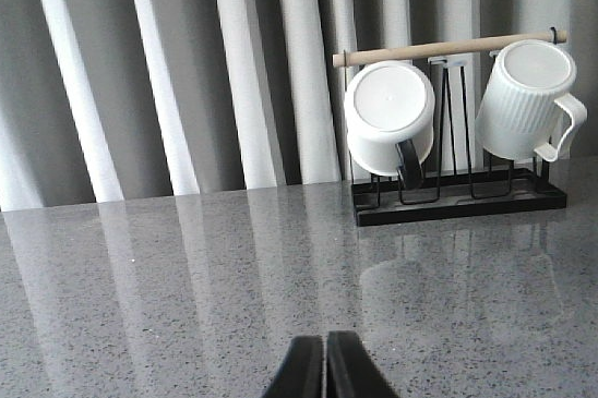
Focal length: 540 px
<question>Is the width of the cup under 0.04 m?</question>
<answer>No</answer>
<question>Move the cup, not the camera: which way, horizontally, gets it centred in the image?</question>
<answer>left</answer>
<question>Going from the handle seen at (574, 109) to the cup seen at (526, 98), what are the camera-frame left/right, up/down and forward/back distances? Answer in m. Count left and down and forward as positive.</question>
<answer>0.041, -0.012, 0.008</answer>
